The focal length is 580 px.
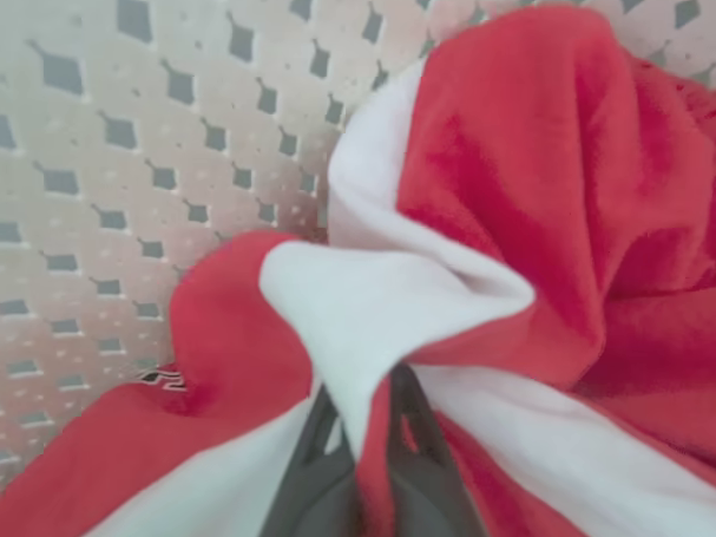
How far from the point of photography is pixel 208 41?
0.109 m

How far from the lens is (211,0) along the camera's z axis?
103 millimetres

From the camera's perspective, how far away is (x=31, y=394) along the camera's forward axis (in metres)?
0.149

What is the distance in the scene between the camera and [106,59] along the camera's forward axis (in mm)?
102

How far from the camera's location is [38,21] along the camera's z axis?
9.1 centimetres

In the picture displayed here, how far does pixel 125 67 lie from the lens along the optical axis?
0.105m

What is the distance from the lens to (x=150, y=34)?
0.337 feet

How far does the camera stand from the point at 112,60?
0.103m

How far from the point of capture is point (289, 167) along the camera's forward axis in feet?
0.482
